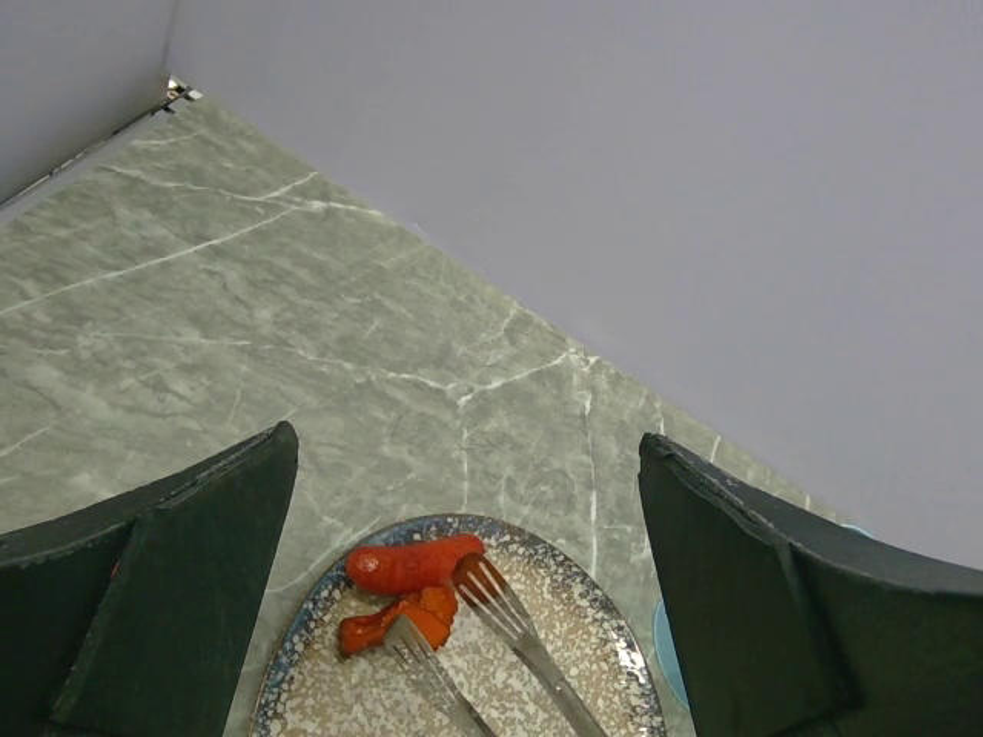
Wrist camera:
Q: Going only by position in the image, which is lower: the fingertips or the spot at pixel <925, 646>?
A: The spot at pixel <925, 646>.
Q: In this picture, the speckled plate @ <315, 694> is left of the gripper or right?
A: Left.
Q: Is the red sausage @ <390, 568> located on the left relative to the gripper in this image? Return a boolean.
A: True
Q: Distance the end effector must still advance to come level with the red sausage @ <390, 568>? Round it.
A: Approx. 5 centimetres.
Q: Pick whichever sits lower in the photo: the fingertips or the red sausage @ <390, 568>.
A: The red sausage @ <390, 568>.
